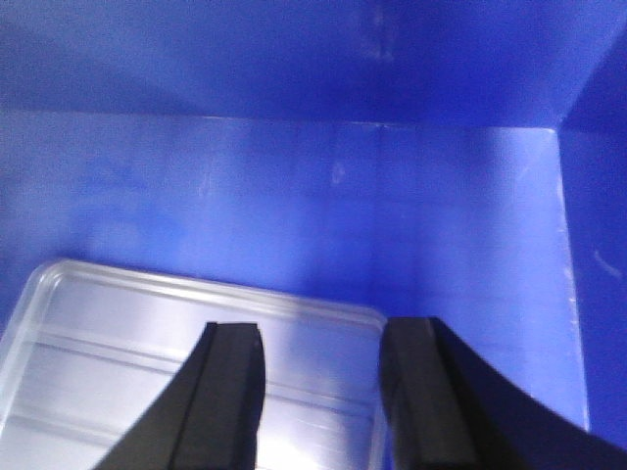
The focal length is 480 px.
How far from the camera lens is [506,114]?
30.8 centimetres

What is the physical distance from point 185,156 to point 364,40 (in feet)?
0.491

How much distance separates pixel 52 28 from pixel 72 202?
0.375ft

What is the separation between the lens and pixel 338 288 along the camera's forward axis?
0.965ft

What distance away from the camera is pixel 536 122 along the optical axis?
0.312 m

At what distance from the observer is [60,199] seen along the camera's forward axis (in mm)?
345

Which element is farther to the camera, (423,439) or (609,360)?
(609,360)

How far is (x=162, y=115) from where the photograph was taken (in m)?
0.358

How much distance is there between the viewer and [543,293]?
0.276 metres

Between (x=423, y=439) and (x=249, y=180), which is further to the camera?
(x=249, y=180)

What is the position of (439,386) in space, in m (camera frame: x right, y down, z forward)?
(0.022, 0.030, 0.085)

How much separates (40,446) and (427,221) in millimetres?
261

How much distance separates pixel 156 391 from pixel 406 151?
213 mm

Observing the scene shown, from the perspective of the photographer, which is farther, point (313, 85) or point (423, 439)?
point (313, 85)

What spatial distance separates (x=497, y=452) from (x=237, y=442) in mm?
37

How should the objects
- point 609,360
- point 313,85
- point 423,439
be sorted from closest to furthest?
point 423,439
point 609,360
point 313,85

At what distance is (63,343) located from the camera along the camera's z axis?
29.9cm

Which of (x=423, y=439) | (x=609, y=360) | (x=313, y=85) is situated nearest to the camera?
(x=423, y=439)

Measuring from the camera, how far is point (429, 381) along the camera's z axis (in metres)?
0.087

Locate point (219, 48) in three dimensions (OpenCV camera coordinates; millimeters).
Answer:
(-55, -101, 290)

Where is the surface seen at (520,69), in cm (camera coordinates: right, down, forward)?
(11.7, -8.4, 27.4)

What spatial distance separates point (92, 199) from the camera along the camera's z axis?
34.1 cm

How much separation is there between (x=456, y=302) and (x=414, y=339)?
196 millimetres
